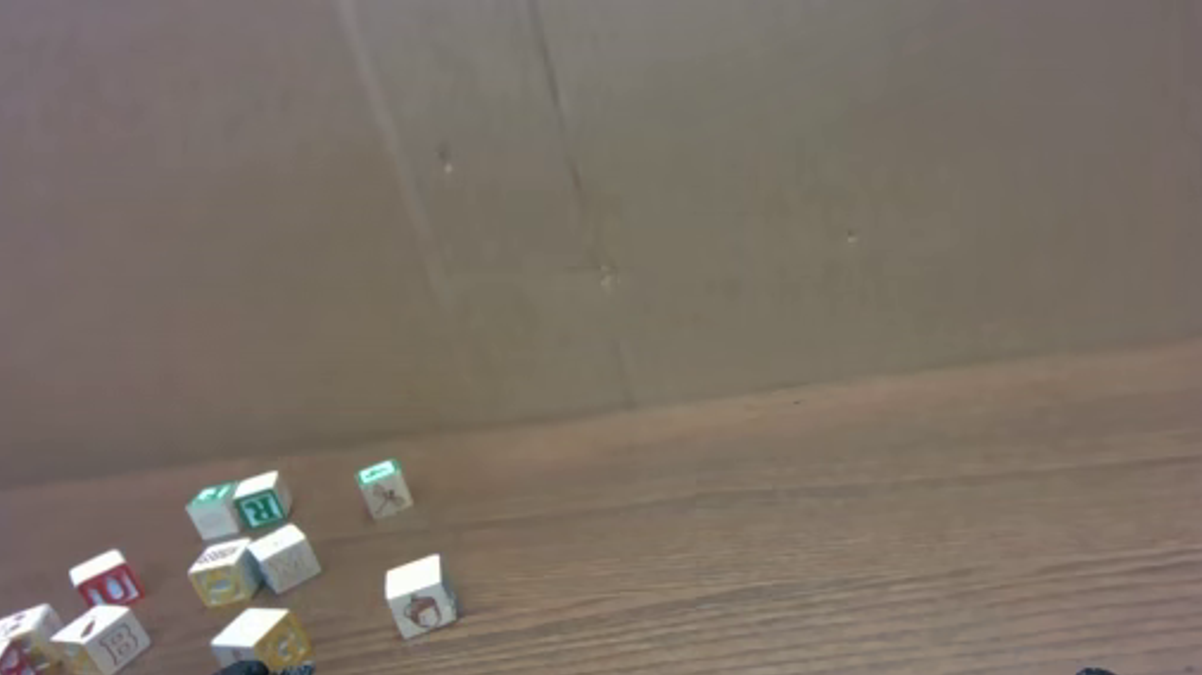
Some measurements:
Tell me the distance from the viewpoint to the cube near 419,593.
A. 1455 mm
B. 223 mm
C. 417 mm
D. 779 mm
C.

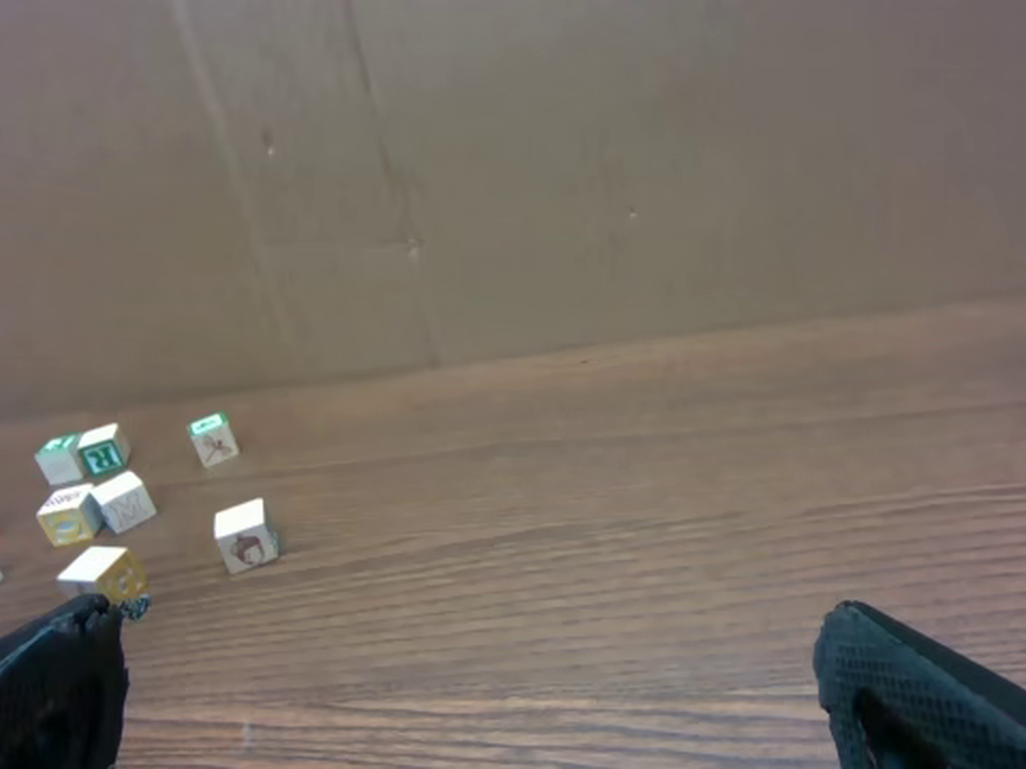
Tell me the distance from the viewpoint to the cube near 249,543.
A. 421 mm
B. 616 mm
A.

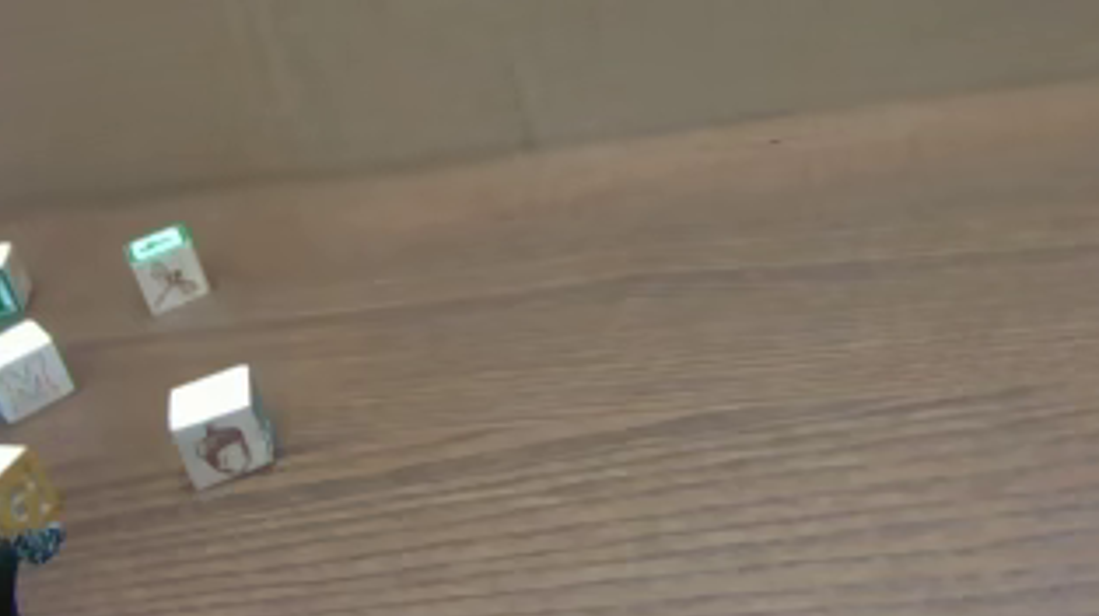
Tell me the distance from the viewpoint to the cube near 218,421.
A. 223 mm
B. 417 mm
B.

